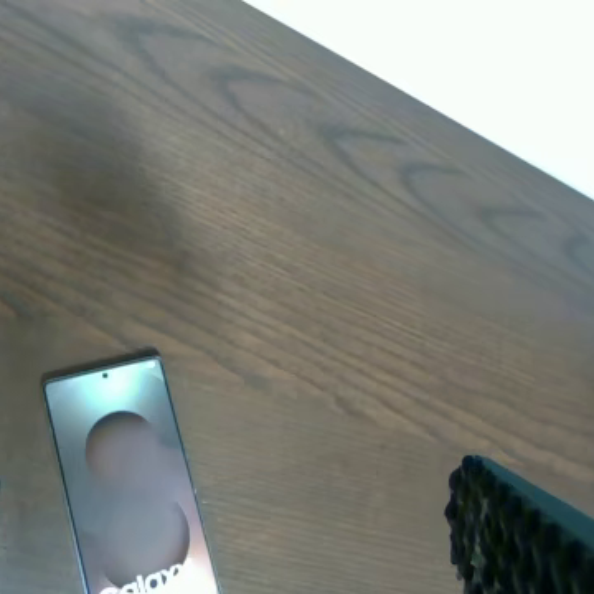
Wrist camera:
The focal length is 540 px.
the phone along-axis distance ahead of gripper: 7.2 in
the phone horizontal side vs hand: left
